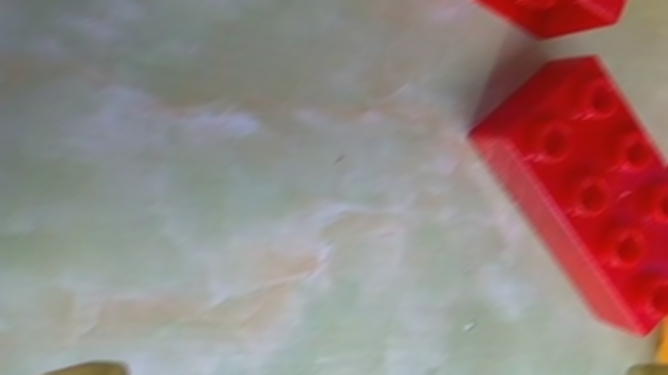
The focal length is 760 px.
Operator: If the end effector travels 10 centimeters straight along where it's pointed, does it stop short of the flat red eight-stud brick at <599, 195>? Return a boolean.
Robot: false
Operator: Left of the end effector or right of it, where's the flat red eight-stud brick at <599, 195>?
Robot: The flat red eight-stud brick at <599, 195>? right.
